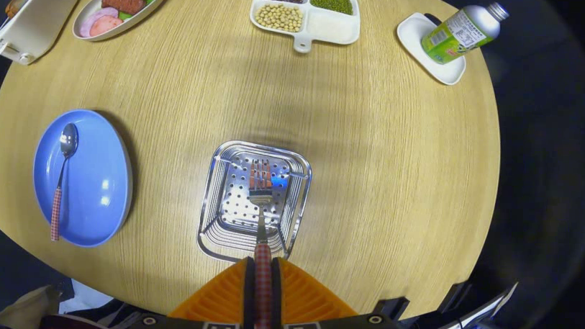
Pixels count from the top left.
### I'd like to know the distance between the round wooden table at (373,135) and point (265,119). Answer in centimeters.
about 13.3cm

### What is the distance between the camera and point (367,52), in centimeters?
about 28.2cm

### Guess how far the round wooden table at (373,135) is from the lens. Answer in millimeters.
about 277mm

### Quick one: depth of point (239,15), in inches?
about 10.4in

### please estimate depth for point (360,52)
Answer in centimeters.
about 28.1cm

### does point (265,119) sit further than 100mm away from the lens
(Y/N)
Y

